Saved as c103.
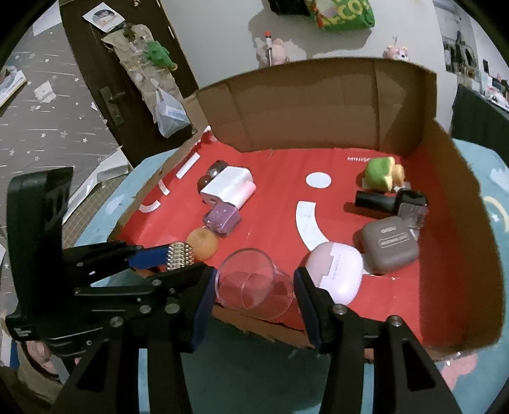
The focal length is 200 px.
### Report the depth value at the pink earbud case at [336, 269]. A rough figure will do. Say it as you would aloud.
five inches

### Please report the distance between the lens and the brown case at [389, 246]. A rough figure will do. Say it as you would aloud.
five inches

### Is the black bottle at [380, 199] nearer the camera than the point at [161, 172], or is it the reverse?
the black bottle at [380, 199]

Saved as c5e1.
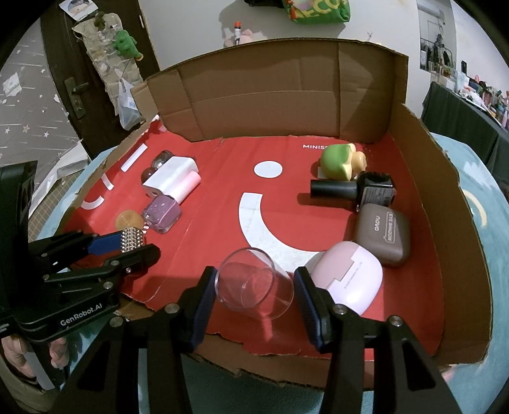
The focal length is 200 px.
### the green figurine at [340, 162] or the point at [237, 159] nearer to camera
the green figurine at [340, 162]

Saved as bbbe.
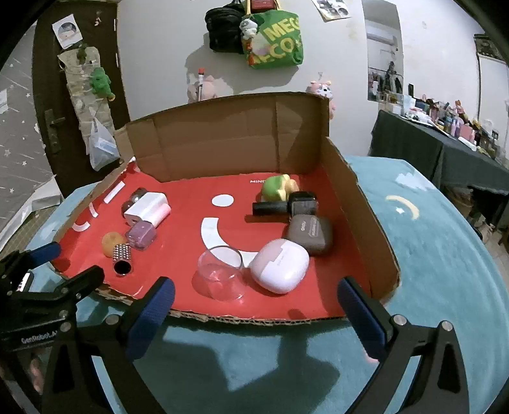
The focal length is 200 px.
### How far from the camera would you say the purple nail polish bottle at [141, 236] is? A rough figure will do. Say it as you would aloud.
eight inches

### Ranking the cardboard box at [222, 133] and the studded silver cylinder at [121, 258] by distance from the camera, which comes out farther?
the cardboard box

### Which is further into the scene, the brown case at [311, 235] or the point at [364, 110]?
the point at [364, 110]

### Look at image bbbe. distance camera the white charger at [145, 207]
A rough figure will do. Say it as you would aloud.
ten inches

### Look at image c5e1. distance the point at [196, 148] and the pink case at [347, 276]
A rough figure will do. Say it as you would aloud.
eleven inches

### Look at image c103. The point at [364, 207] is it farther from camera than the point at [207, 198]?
no

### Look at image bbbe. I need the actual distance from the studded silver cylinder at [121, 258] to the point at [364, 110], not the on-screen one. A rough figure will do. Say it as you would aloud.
fifty-eight inches

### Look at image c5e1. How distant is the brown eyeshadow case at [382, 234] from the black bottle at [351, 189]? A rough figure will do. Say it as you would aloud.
two inches

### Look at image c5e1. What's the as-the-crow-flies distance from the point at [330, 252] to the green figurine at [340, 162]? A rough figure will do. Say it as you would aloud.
four inches

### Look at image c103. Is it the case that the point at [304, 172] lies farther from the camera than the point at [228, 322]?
yes

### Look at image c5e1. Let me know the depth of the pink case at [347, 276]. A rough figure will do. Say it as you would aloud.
four inches

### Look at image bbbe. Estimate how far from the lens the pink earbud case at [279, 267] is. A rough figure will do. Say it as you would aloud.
six inches

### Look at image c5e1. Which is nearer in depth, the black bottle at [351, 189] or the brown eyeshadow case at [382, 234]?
the brown eyeshadow case

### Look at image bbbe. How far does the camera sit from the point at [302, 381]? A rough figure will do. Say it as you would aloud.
four inches

